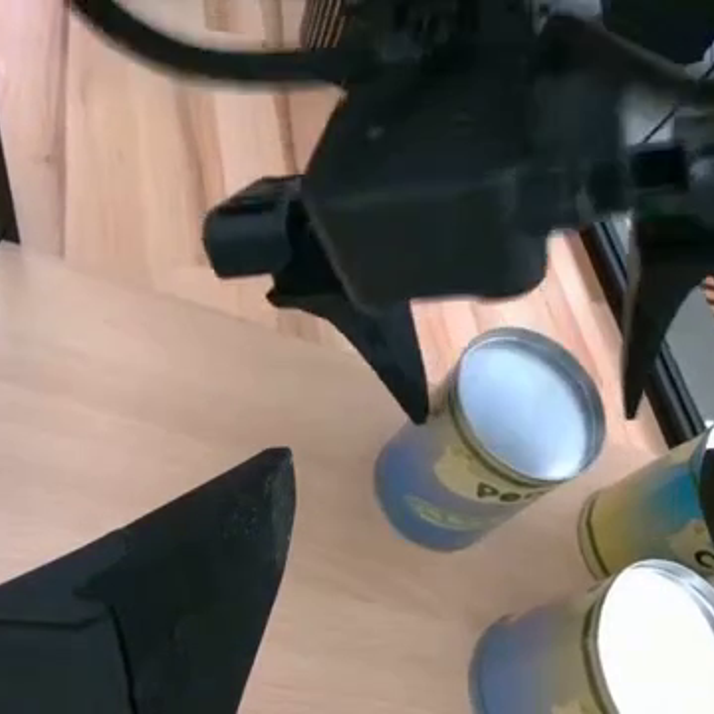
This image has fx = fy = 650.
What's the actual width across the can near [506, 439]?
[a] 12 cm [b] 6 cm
[b]
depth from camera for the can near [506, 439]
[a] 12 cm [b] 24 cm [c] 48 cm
[b]
